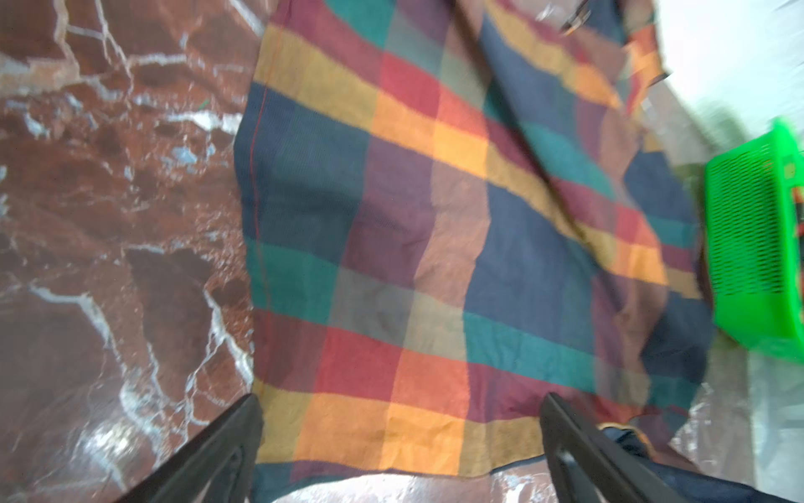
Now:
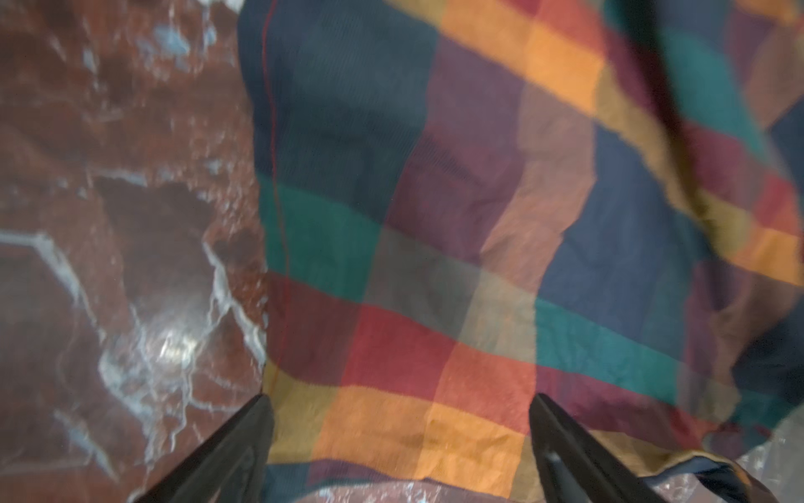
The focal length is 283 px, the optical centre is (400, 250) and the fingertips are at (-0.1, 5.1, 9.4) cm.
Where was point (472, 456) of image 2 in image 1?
[425, 443]
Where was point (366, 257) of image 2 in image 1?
[328, 291]
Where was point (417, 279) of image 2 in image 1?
[368, 304]
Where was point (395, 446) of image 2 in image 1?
[362, 443]
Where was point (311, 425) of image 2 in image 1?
[292, 428]
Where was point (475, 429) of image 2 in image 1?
[426, 421]
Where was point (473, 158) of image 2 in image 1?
[400, 214]
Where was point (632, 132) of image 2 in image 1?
[517, 186]
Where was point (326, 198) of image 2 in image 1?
[297, 250]
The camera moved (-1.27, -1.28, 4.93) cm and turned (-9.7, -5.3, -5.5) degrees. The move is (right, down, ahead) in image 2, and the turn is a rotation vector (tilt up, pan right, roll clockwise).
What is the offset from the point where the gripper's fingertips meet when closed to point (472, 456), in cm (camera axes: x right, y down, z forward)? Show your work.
In image 1: (425, 443)
Lens distortion: small
Without the rotation = (425, 443) rotated by (9.7, 5.3, 5.5) degrees = (433, 383)
Disparity in y = 383 - 456 = -73 px
Pixels from centre = 383 - 250 = 133 px
Depth = (focal length * move down - pixels from centre * move ahead) / disparity = (283 * (-1.28) - 133 * 4.93) / (-73) = (-362.24 - 655.69) / (-73) = -1017.93 / (-73) = 13.9 cm
Right of the camera: about 3.6 cm
Down from the camera: about 9.5 cm
From the fingertips = (right, down, depth) - fingertips = (3.6, 9.5, 13.9) - (-0.1, 5.1, 9.4) = (3.7, 4.4, 4.5) cm
If I closed now, would that point be between the fingertips? no
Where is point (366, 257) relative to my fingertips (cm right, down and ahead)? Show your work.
In image 1: (328, 291)
Lens distortion: small, but non-square pixels can throw off triangulation
Depth: about 12.9 cm
Right of the camera = (x - centre x) * depth / focal length = (366 - 400) * 12.9 / 283 = -1.5 cm
Down from the camera = (y - centre y) * depth / focal length = (257 - 250) * 12.9 / 283 = 0.3 cm
From the fingertips = (right, down, depth) - fingertips = (-1.5, 0.3, 12.9) - (-0.1, 5.1, 9.4) = (-1.4, -4.8, 3.5) cm
If I closed now, would that point be between the fingertips? no
